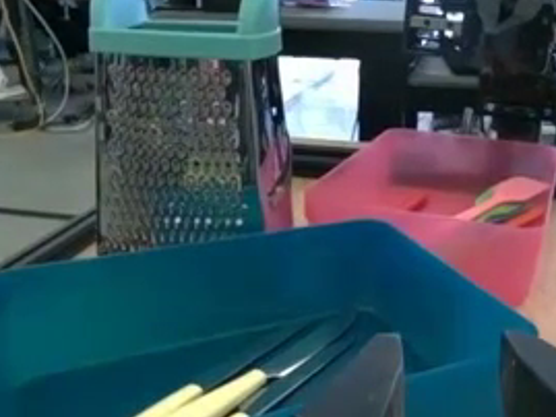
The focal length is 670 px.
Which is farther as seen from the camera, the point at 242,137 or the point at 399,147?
the point at 399,147

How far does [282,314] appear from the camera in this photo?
45.8 centimetres

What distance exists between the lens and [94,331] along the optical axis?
418 mm

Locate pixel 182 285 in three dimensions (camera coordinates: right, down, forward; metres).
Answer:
(-0.058, 0.049, 0.431)

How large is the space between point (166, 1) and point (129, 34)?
0.254ft

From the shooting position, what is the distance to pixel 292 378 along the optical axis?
39.8 centimetres

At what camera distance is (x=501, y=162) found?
2.259 feet

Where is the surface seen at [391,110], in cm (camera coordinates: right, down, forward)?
(18.9, -16.2, 109.7)

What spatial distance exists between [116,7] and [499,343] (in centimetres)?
31.4

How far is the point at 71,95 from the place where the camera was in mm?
4568

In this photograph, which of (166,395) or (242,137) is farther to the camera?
(242,137)

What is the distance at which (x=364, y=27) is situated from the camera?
3.480 ft

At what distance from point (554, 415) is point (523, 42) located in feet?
1.62

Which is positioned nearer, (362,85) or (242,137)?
(242,137)

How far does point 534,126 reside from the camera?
0.70 metres

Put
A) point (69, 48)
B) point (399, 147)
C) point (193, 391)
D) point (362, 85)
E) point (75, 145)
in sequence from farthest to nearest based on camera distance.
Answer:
point (69, 48), point (75, 145), point (362, 85), point (399, 147), point (193, 391)

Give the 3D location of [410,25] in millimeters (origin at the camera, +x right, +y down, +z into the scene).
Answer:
(209, -287, 1044)

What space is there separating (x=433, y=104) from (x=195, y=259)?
72.0 cm

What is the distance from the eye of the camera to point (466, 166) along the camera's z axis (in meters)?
0.71

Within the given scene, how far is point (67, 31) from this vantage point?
4.52 meters

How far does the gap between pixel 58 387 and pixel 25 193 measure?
296.8 cm

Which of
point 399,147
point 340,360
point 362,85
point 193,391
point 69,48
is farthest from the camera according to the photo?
point 69,48

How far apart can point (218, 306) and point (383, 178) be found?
330 millimetres
